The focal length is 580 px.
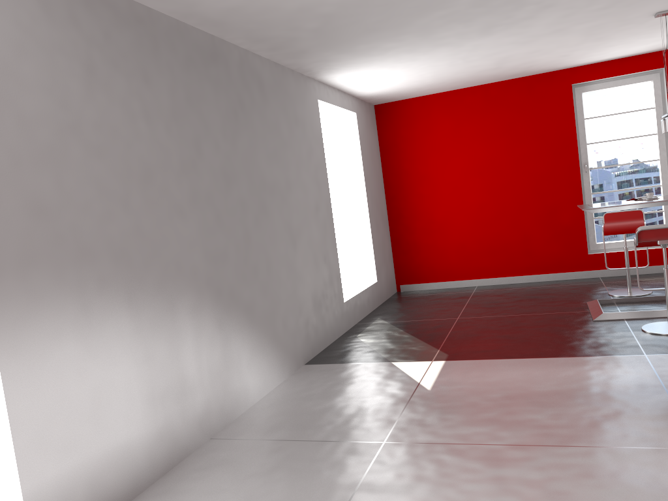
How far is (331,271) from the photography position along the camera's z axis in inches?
227

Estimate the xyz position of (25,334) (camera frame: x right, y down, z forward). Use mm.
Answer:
(-1270, 348, 2383)

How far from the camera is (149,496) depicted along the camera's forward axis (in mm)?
2880

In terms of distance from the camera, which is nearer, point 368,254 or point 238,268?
point 238,268

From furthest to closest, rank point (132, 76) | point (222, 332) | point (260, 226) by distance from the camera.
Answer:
point (260, 226) > point (222, 332) > point (132, 76)

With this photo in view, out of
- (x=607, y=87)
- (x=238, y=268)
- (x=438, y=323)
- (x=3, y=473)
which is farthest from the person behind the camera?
(x=607, y=87)

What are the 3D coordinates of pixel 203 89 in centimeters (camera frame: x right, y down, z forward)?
(-87, -107, 385)

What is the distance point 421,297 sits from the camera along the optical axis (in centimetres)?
745

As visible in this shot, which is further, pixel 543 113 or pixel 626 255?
pixel 543 113

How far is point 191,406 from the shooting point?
3394 millimetres

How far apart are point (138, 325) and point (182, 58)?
68.0 inches

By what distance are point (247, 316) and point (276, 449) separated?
43.9 inches

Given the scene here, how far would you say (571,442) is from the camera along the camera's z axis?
2.87m

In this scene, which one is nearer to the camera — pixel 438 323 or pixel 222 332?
pixel 222 332

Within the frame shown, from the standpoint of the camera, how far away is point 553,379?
3.79m

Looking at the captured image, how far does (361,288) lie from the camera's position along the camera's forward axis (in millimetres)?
6892

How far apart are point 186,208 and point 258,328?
1.14 metres

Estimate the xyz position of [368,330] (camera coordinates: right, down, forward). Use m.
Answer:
(0.35, 0.82, 5.94)

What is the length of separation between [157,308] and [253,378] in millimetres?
1163

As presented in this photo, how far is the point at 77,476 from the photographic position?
2565mm

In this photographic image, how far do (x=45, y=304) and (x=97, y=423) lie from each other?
625mm

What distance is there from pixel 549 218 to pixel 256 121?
4394mm

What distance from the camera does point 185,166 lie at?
357 cm
